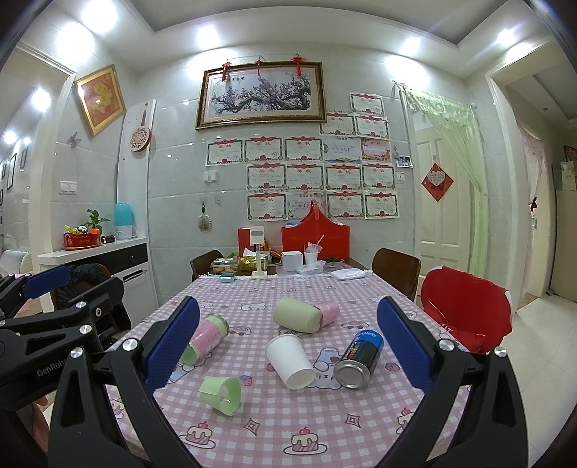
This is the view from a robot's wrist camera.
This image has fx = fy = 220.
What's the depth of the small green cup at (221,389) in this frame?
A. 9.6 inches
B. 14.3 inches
A.
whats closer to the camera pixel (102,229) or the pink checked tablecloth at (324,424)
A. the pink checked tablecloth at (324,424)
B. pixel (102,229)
A.
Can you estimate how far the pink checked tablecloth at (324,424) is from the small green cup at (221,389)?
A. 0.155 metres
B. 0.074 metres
A.
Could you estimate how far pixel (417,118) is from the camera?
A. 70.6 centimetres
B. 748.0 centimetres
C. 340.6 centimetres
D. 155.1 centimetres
D.
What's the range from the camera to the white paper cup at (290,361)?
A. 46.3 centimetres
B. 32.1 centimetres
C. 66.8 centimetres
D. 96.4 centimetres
B.
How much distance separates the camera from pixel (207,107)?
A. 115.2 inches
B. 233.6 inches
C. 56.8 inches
C.
